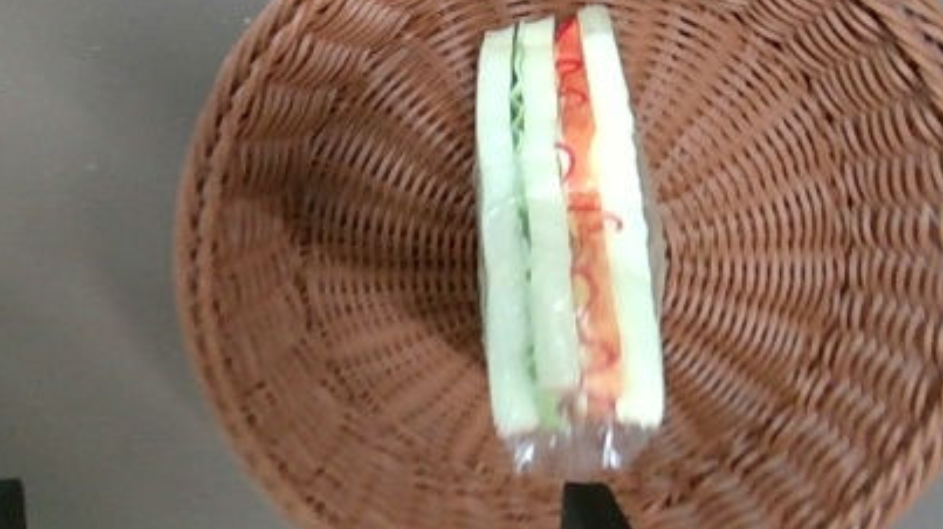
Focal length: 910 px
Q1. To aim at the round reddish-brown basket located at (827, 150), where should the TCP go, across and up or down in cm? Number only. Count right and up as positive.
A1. [18.7, 4.2]

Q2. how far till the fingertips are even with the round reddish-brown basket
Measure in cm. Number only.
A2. 18.9

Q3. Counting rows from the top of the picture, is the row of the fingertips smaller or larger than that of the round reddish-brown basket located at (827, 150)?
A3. larger

